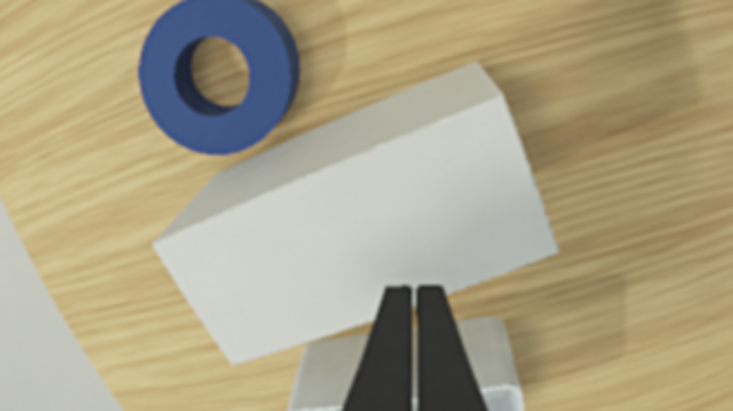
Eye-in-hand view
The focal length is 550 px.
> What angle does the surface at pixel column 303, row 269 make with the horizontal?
around 0 degrees
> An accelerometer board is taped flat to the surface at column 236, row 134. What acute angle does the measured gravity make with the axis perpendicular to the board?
around 0 degrees
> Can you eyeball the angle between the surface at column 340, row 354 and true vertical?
around 0 degrees
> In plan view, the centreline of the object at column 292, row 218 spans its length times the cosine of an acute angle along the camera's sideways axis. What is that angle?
around 25 degrees
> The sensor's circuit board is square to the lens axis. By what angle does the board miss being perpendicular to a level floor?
around 66 degrees
